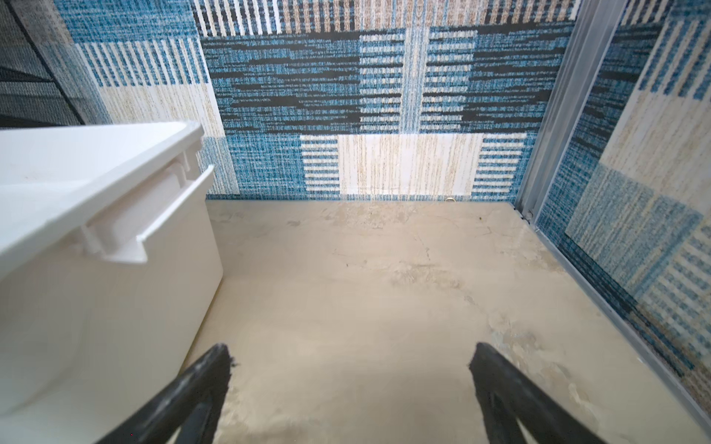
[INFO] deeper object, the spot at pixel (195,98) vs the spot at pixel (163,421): The spot at pixel (195,98)
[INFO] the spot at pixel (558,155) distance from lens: 40.8 centimetres
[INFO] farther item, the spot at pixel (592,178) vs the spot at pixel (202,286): The spot at pixel (592,178)
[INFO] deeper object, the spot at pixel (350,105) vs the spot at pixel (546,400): The spot at pixel (350,105)
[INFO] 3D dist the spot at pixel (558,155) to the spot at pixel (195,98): 62.1 centimetres
